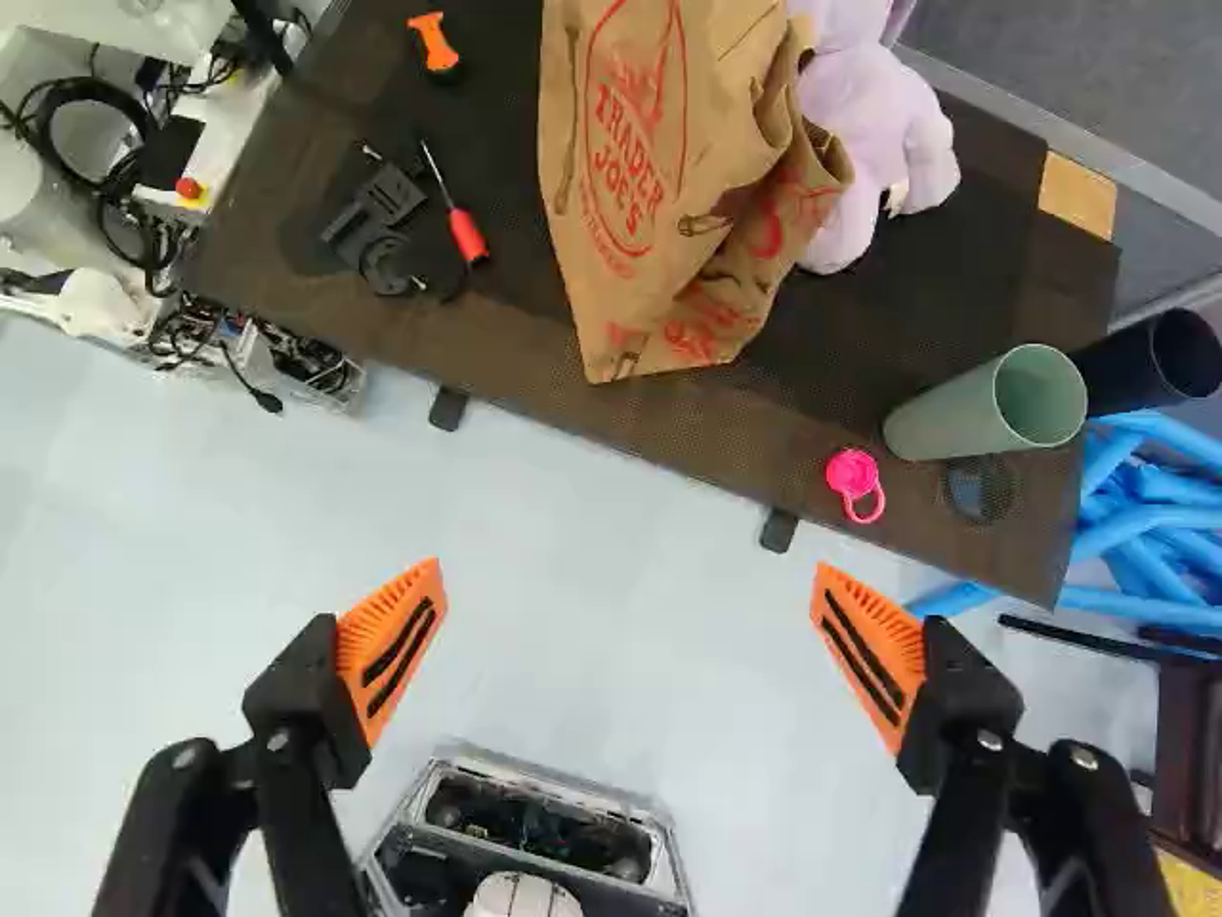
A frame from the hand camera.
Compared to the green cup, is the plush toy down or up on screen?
Up
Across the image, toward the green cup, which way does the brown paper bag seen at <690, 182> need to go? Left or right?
Right
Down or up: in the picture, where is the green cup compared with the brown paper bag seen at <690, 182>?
Down
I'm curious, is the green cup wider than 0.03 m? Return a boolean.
True
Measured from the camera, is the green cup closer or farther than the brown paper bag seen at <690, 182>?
Farther
